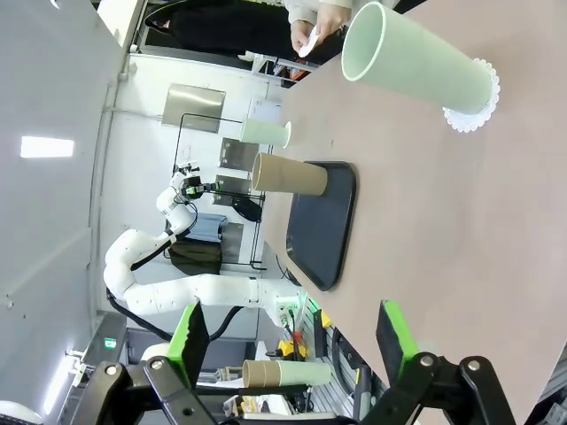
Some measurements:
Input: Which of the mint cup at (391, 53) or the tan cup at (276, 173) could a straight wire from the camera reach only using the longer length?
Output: The tan cup
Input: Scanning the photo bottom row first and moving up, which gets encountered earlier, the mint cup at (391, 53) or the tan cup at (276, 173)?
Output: The tan cup
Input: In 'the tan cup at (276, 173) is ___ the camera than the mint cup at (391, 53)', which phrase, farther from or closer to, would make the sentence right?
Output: Farther from
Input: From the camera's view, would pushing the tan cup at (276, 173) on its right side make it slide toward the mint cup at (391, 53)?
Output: No
